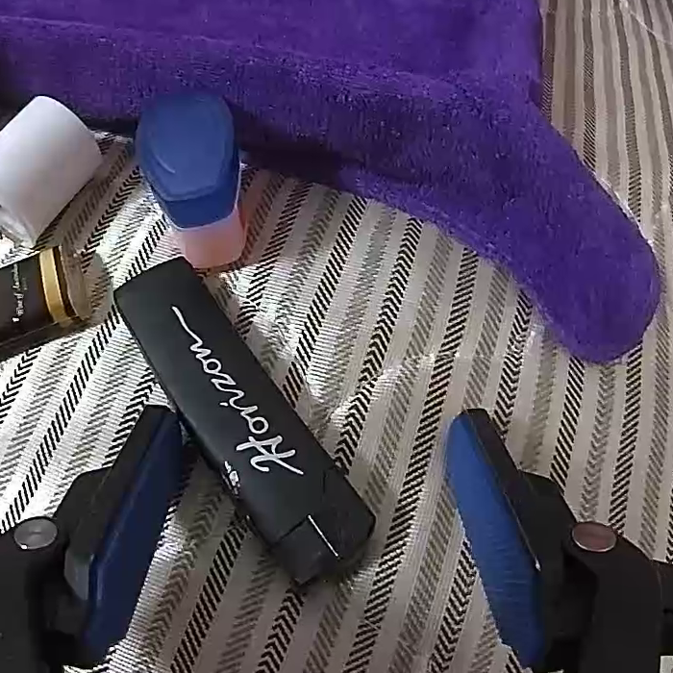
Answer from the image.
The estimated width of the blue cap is 0.022 metres.
